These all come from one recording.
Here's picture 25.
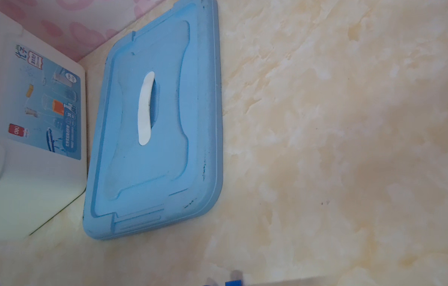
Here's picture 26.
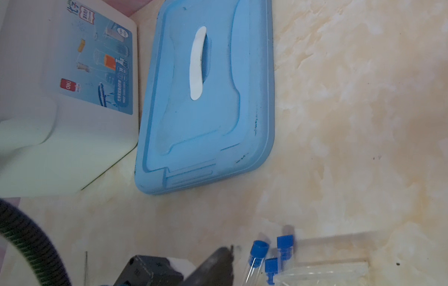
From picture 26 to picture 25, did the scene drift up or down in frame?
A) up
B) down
B) down
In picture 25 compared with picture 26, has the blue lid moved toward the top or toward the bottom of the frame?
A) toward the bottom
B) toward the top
A) toward the bottom
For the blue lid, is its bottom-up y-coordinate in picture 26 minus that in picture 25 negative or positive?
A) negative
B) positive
B) positive
